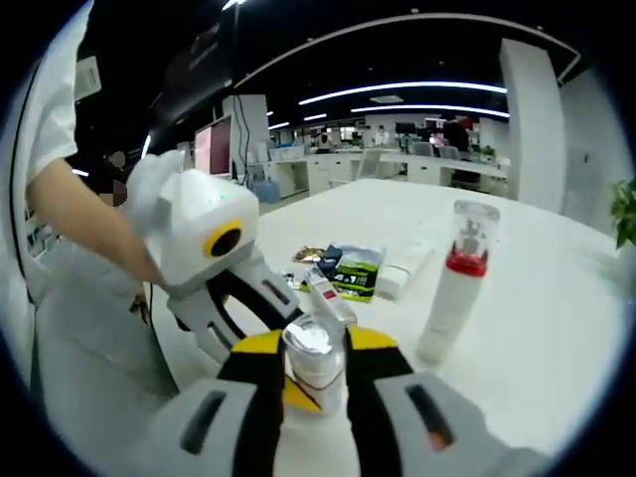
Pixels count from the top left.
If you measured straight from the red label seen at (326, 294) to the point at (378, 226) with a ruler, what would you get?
about 31.4 cm
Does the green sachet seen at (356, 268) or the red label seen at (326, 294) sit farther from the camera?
the green sachet
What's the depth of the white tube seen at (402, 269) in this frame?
about 29.0 cm
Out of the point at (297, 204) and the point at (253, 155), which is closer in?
the point at (297, 204)
